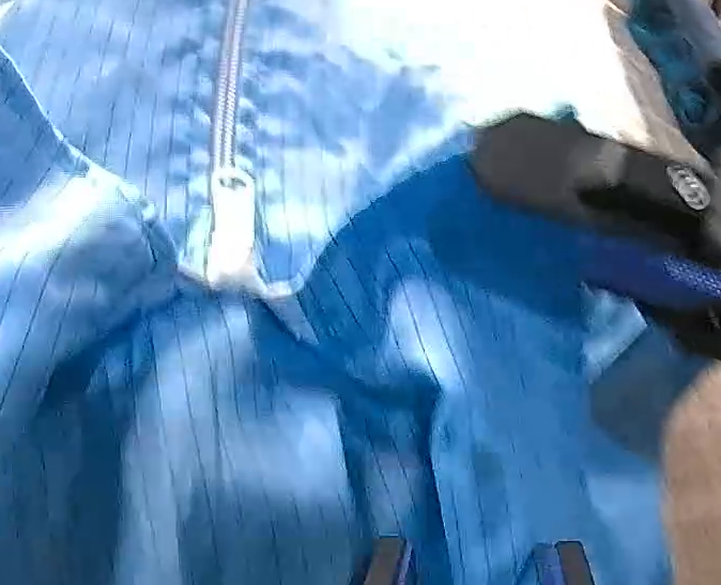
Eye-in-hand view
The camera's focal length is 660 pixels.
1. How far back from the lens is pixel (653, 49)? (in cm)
Approximately 50.4 cm.
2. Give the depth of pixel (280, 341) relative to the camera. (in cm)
It's 15.2 cm away.
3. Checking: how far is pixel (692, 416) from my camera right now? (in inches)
Looks like 11.8 in.
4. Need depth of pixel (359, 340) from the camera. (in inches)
It's 6.0 in away.
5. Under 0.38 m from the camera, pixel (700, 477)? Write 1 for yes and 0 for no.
1
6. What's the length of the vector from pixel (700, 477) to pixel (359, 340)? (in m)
Straight line: 0.217 m.
